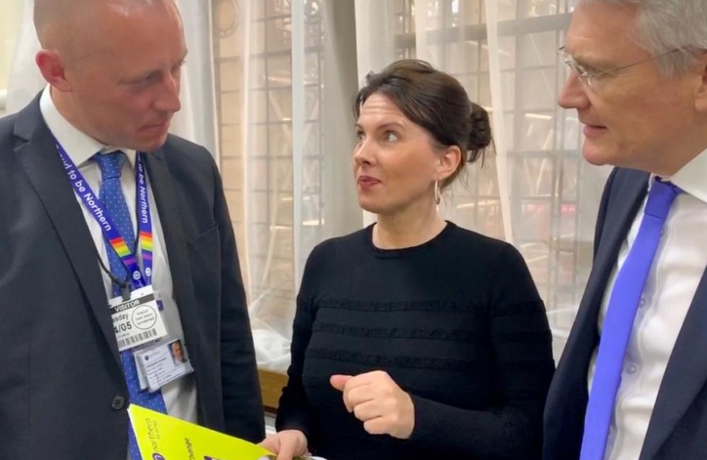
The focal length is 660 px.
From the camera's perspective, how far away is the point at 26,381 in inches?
44.3

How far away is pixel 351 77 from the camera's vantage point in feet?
6.83

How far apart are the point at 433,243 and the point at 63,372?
28.8 inches

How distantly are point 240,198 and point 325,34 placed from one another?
642 millimetres

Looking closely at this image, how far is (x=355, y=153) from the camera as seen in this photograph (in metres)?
1.41

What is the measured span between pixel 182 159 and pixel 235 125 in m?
0.92

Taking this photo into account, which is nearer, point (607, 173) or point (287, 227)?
point (607, 173)

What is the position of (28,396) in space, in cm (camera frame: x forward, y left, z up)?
(113, 55, -28)

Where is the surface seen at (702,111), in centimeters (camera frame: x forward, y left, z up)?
(88, -47, 16)

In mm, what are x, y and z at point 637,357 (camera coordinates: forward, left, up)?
(964, -421, -190)

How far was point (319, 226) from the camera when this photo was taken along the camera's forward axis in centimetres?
209

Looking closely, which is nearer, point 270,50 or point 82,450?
point 82,450

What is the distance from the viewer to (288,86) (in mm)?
2169

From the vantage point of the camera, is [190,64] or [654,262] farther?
[190,64]

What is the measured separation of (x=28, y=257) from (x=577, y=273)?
125cm

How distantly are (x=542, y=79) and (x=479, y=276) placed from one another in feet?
2.09

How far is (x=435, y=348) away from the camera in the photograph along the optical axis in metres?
1.29

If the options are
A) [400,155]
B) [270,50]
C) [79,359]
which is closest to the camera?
[79,359]

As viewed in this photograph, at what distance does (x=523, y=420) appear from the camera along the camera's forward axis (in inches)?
48.3

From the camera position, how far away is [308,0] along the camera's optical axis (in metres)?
2.04

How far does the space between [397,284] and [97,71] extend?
2.27 feet

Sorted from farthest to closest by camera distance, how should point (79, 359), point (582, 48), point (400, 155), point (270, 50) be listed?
point (270, 50) → point (400, 155) → point (79, 359) → point (582, 48)

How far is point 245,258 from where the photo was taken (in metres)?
2.28
